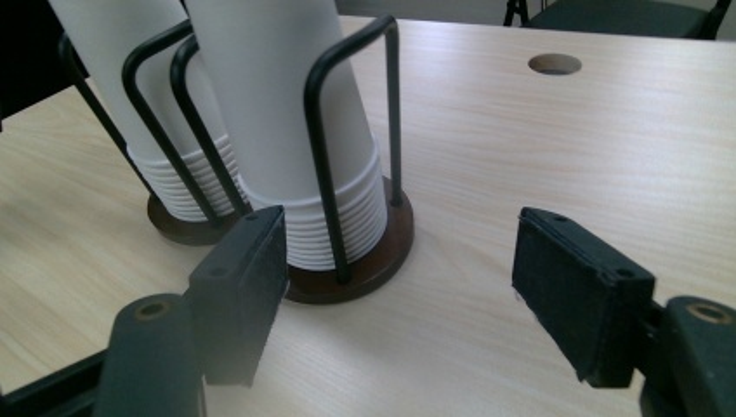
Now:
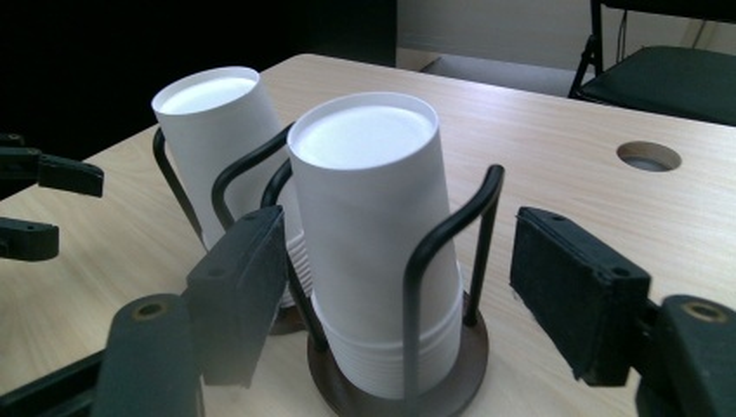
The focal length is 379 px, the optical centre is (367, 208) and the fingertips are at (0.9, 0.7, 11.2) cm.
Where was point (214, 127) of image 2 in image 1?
[115, 8]
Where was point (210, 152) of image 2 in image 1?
[115, 37]
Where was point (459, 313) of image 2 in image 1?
[378, 179]
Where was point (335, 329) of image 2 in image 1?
[260, 198]
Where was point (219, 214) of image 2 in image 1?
[134, 102]
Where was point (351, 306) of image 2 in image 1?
[268, 163]
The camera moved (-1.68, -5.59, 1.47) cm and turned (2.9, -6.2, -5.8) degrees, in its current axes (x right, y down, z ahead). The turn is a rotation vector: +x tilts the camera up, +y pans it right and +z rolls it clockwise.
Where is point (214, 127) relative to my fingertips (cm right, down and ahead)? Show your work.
Same point in image 1: (115, 8)
Lens distortion: small
With the camera's turn undone = (115, 8) rotated by (-2.9, 6.2, 5.8) degrees = (194, 22)
Shift in y = 22 - 127 = -105 px
Pixels from centre = 22 - 208 = -186 px
Depth = (focal length * move down - pixels from centre * move ahead) / shift = (379 * (-5.59) - (-186) * 1.47) / (-105) = (-2118.61 - (-273.42)) / (-105) = -1845.19 / (-105) = 17.6 cm
Right of the camera = (x - centre x) * depth / focal length = (214 - 367) * 17.6 / 379 = -7.1 cm
Down from the camera = (y - centre y) * depth / focal length = (127 - 208) * 17.6 / 379 = -3.8 cm
Offset = (right, down, depth) - fingertips = (-7.1, -3.8, 17.6) - (0.9, 0.7, 11.2) = (-8.0, -4.5, 6.4) cm
Would closing now pinch that exact spot? no
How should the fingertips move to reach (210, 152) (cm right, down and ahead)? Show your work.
Same point in image 1: (115, 37)
Lens distortion: small
With the camera's turn undone = (115, 37) rotated by (-2.9, 6.2, 5.8) degrees = (191, 48)
Shift in y = 48 - 152 = -104 px
Pixels from centre = 48 - 208 = -160 px
Depth = (focal length * move down - pixels from centre * move ahead) / shift = (379 * (-5.59) - (-160) * 1.47) / (-104) = (-2118.61 - (-235.2)) / (-104) = -1883.41 / (-104) = 18.1 cm
Right of the camera = (x - centre x) * depth / focal length = (210 - 367) * 18.1 / 379 = -7.5 cm
Down from the camera = (y - centre y) * depth / focal length = (152 - 208) * 18.1 / 379 = -2.7 cm
Offset = (right, down, depth) - fingertips = (-7.5, -2.7, 18.1) - (0.9, 0.7, 11.2) = (-8.4, -3.4, 6.9) cm
Would closing now pinch that exact spot? no
